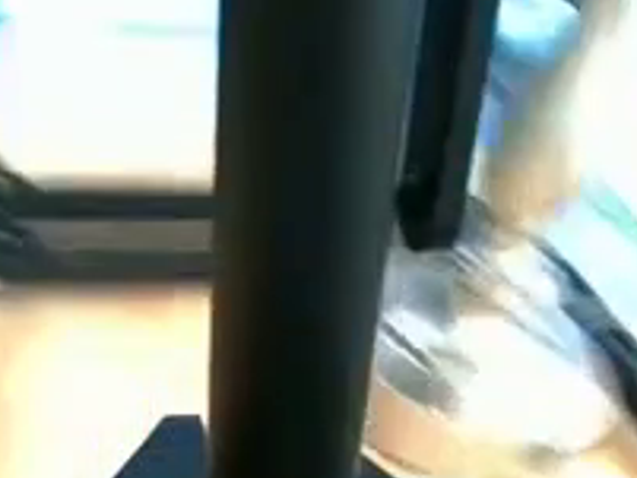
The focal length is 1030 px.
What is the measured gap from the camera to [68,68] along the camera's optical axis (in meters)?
0.691

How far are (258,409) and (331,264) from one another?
0.45 inches

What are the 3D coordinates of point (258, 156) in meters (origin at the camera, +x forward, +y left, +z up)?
(0.061, 0.004, 0.005)

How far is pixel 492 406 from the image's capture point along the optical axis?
456mm

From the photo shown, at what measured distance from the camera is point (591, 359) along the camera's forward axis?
1.673 ft

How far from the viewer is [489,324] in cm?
46.8

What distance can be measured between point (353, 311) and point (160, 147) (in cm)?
57.2

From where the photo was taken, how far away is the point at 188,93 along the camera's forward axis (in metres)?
0.700

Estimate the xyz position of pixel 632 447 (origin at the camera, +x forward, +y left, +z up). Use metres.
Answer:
(0.508, -0.143, -0.099)

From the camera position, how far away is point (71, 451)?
0.412 m

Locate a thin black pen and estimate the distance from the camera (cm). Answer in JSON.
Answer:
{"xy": [308, 191], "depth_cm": 6.1}

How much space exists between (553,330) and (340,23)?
1.531ft

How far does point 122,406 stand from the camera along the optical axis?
441 mm

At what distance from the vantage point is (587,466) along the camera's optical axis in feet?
1.606

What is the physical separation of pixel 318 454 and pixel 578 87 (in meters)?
0.359
